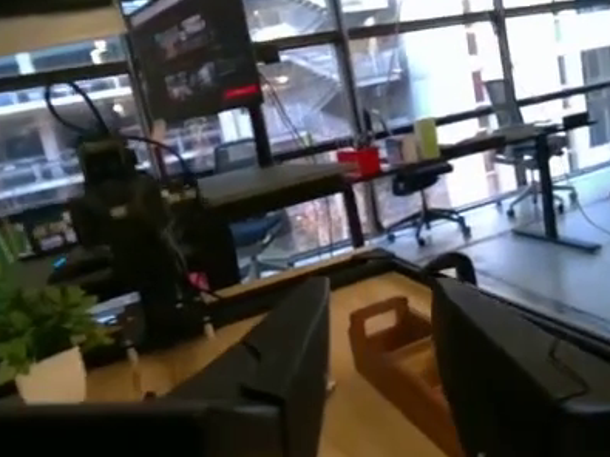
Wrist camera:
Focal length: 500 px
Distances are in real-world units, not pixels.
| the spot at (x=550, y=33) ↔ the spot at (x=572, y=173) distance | 3.9 feet |
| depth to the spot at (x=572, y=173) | 13.6 feet |
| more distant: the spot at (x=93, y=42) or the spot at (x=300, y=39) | the spot at (x=300, y=39) |
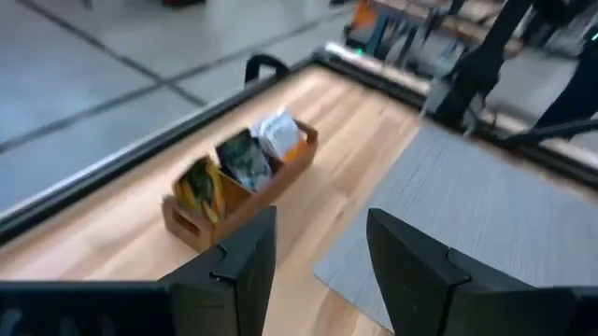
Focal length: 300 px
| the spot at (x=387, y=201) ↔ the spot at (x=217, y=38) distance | 10.3 feet |
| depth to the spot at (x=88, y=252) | 1.1 feet |
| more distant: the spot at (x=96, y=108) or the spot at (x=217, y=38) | the spot at (x=217, y=38) |
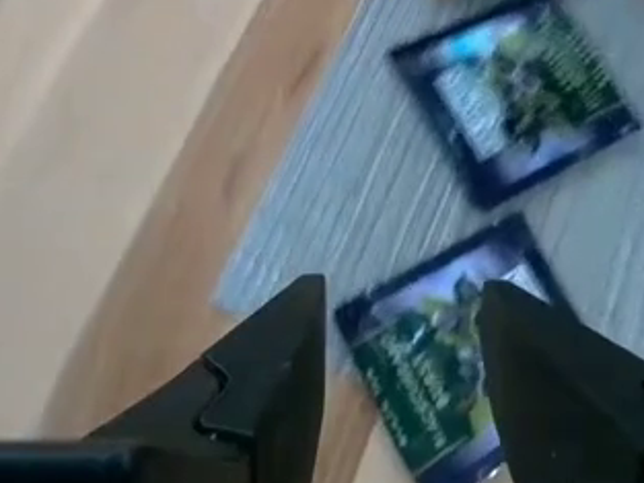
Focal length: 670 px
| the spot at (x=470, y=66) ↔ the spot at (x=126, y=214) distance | 0.4 feet |
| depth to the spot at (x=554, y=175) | 0.7 feet |
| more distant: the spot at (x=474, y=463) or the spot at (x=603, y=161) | the spot at (x=603, y=161) |
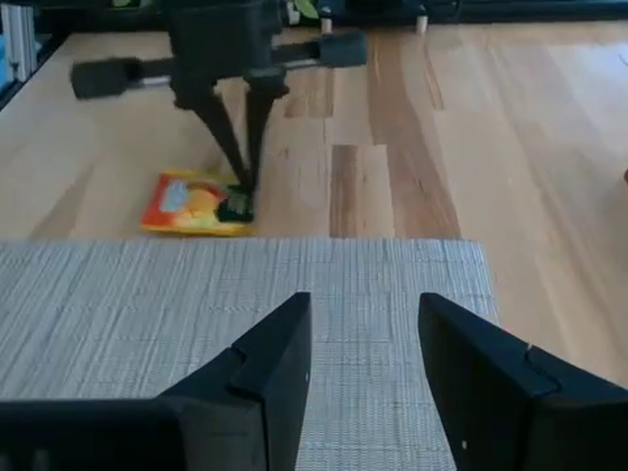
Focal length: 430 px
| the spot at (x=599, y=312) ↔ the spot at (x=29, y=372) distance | 1.1 feet |
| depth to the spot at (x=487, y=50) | 1.4 feet |
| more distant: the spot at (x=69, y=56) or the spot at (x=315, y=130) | the spot at (x=69, y=56) |
